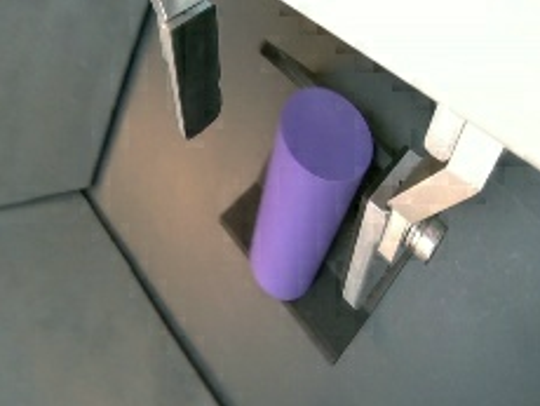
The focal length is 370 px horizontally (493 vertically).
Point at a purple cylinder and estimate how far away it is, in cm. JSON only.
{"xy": [325, 146], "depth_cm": 18.4}
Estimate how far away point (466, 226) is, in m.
0.23
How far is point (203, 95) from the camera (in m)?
0.16
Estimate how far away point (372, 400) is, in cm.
27.7
